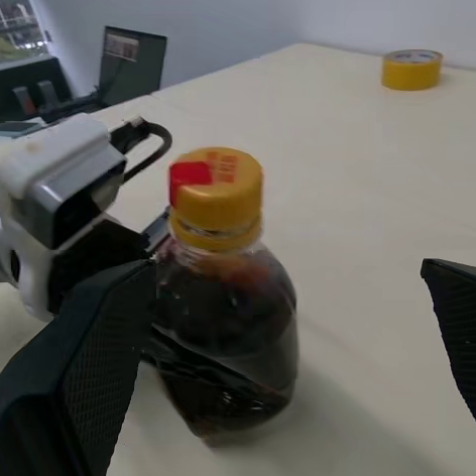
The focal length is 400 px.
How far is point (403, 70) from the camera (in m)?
0.578
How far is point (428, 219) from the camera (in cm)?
35.6
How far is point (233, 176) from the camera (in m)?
0.123
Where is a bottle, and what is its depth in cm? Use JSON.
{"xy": [225, 355], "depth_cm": 14.7}
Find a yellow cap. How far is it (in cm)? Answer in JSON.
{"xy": [216, 181], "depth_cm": 12.2}
